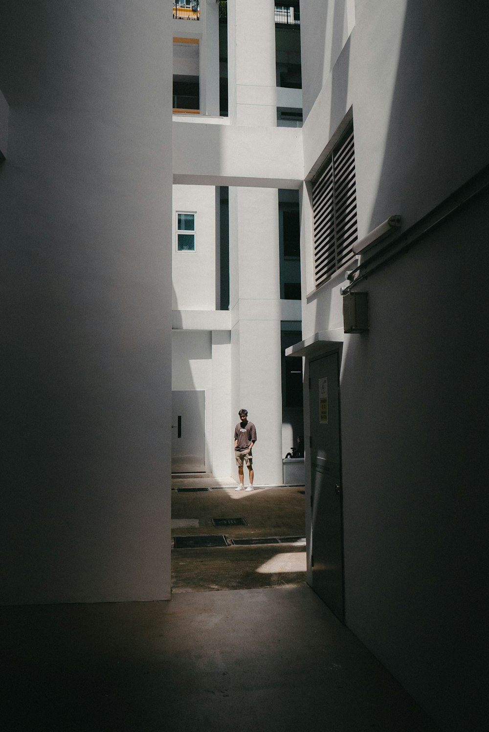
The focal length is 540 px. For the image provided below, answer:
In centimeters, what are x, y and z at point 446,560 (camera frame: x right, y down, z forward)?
(108, 104, 290)

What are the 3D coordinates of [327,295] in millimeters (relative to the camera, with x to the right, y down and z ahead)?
(792, -667, 5152)

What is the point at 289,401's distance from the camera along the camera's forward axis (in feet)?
47.1

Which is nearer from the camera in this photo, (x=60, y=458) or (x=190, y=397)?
(x=60, y=458)

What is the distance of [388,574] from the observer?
3625mm

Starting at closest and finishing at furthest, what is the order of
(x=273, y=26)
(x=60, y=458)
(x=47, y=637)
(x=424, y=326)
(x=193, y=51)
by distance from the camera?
(x=424, y=326), (x=47, y=637), (x=60, y=458), (x=273, y=26), (x=193, y=51)

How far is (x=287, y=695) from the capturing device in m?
3.33

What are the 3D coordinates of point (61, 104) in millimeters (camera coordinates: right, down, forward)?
(-1799, -2570, 5340)

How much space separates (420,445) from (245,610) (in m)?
2.54

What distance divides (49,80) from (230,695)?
554 centimetres

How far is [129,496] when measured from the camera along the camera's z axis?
5.13m

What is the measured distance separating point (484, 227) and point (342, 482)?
103 inches

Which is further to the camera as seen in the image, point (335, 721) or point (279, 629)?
point (279, 629)

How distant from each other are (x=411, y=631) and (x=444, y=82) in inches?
125

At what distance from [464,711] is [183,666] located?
1.89 m

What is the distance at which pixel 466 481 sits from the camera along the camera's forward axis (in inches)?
107

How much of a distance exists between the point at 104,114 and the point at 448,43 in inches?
142

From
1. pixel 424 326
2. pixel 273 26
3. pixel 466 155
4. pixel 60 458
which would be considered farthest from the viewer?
pixel 273 26

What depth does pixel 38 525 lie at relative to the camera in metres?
4.95

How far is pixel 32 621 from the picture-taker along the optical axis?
4.51 m

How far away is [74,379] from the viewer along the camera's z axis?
5.15 meters

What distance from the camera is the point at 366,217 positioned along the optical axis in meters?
4.19

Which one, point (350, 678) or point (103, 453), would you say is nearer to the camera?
point (350, 678)
